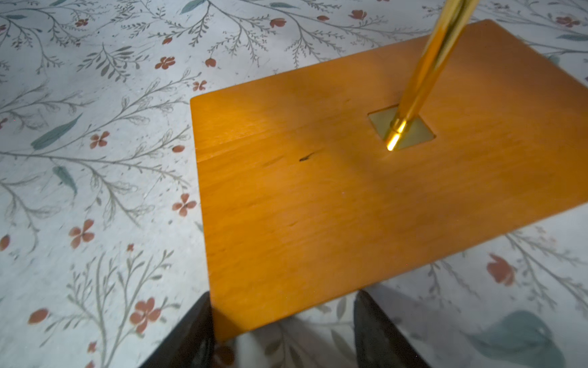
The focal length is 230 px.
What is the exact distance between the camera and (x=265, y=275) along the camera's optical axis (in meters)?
0.09

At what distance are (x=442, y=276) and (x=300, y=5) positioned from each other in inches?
9.20

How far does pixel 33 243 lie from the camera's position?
11.7cm

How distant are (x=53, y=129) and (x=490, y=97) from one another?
280mm

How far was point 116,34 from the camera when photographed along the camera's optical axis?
20.5 centimetres

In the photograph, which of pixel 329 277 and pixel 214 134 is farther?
pixel 214 134

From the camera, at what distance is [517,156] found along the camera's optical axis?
0.11 metres

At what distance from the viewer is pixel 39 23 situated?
221 mm

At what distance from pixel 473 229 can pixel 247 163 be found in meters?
0.10

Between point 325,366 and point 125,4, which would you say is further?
point 125,4

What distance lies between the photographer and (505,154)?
110 mm

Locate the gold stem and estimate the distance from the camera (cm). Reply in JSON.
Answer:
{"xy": [440, 47], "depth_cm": 8.2}

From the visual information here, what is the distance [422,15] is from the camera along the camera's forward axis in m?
0.20

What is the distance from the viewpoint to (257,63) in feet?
0.58

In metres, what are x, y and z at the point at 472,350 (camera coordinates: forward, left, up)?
(0.094, -0.070, -0.061)

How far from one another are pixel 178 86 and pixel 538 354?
0.24 m

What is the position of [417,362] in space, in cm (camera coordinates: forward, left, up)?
(6.2, -3.2, -4.4)
